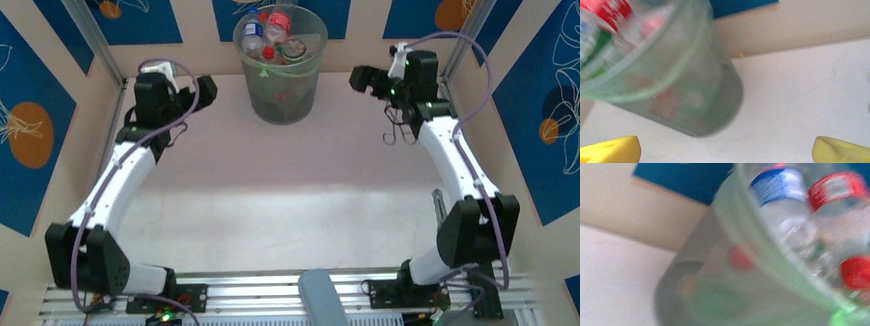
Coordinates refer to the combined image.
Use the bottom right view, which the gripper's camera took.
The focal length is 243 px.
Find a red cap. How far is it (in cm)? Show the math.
Location: (861, 272)
Edge pixels: (859, 255), (862, 290)
Size in the image = √((862 - 859)² + (290 - 255)²) = 35 px
Physical size ≈ 3.1 cm
Distance from the camera = focal length × physical size / size in the image = 243 × 3.1 / 35 = 21.5 cm
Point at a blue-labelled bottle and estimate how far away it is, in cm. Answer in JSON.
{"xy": [778, 185], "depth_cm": 23.7}
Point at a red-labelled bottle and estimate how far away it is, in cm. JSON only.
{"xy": [838, 188], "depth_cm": 24.9}
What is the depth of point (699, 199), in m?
0.44
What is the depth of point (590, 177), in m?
0.39
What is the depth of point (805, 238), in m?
0.22
